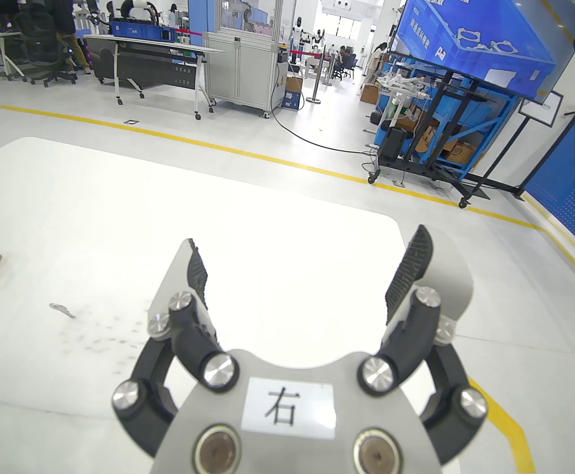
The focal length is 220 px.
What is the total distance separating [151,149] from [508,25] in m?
3.05

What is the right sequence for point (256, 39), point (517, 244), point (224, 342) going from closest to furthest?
point (224, 342), point (517, 244), point (256, 39)

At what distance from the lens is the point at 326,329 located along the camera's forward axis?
0.968 ft

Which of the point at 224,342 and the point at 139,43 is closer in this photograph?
the point at 224,342

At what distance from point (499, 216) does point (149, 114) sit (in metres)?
4.10

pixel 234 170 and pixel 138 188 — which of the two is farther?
pixel 234 170

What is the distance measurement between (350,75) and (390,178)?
6149 mm

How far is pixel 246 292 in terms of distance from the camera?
0.31 meters

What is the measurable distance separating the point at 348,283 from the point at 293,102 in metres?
3.99

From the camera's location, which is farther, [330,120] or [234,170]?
[330,120]

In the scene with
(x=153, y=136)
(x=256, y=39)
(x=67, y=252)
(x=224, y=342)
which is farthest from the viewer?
(x=256, y=39)

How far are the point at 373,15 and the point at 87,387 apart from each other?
8.28 m

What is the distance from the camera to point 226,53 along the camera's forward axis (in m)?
2.63

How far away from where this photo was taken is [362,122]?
376.5 centimetres

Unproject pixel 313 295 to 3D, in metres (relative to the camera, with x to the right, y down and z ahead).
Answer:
(0.033, 0.106, 0.329)

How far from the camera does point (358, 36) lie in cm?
583.1

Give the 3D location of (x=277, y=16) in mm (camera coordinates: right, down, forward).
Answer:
(-194, -2469, 2382)

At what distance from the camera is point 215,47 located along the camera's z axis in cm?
260.0

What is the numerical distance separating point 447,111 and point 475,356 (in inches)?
92.97

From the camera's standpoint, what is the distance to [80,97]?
8.533 feet

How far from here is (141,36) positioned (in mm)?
2179

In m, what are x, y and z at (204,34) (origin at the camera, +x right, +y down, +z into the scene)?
(-1.121, -2.408, 2.521)

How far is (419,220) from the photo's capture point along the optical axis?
181.9cm
